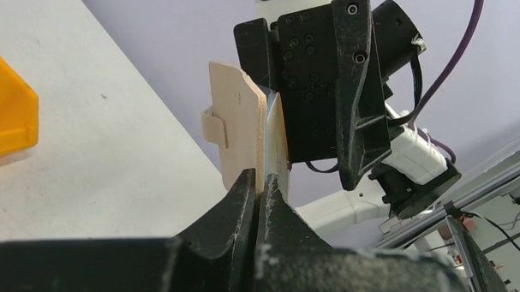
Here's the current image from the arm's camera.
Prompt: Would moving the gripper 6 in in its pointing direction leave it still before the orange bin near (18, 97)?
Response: Yes

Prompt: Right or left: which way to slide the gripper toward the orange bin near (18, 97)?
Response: left

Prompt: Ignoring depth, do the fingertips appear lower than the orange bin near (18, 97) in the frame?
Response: Yes

